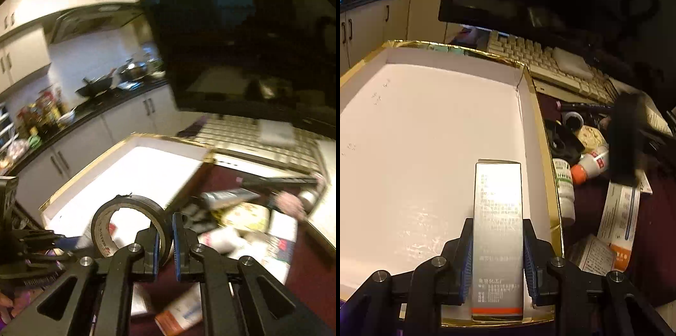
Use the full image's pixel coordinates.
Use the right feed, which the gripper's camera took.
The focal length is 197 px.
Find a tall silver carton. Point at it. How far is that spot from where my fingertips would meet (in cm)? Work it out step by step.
Where the fingertips would meet: pixel (496, 229), depth ≈ 13.1 cm
Tall silver carton: pixel (498, 226), depth ≈ 10.3 cm
Ahead = object depth − fingertip depth = 10.3 − 13.1 = -2.8 cm
Right of the fingertips ≈ 0.1 cm
Down from the fingertips ≈ -1.0 cm
Distance = √(ahead² + right² + down²) = √((-2.8)² + 0.1² + (-1.0)²) = 3.0 cm
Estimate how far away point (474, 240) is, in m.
0.098
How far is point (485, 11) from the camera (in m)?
0.281
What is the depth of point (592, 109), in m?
0.286
